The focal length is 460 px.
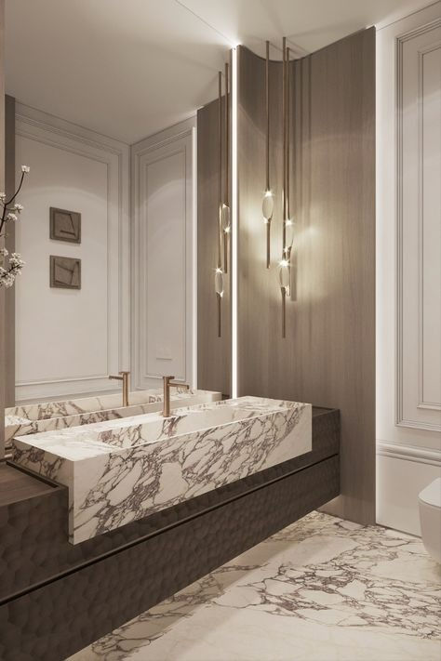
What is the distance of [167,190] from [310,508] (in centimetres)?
153

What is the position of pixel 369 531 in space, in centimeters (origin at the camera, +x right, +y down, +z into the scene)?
(72, 97, 221)

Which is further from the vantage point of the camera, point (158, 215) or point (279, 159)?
point (279, 159)

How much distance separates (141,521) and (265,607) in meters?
0.62

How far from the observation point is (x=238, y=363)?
236 centimetres

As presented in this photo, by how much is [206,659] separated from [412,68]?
2.48 metres

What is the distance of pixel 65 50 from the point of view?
1495 mm

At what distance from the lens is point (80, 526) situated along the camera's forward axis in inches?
44.9

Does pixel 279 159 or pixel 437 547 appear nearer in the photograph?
pixel 437 547

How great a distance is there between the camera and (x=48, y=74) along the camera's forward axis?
1.45 meters

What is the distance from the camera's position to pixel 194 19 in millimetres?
1997

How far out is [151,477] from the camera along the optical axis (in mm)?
1313

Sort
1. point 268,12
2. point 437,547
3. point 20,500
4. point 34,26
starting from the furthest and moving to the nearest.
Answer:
point 268,12
point 437,547
point 34,26
point 20,500

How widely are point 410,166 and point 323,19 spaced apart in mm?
816

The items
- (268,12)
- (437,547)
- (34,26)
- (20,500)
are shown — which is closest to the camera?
(20,500)

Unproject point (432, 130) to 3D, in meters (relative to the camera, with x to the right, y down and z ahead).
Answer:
(0.95, -0.90, 2.07)

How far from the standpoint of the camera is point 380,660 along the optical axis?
4.36 ft

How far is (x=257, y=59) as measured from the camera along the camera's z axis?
2.32m

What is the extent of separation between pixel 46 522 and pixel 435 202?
78.3 inches

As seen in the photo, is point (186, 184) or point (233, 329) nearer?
point (186, 184)

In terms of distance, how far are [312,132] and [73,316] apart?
1624 millimetres

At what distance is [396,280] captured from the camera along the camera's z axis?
2182 mm

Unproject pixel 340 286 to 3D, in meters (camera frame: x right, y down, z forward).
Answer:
(0.60, -0.22, 2.30)
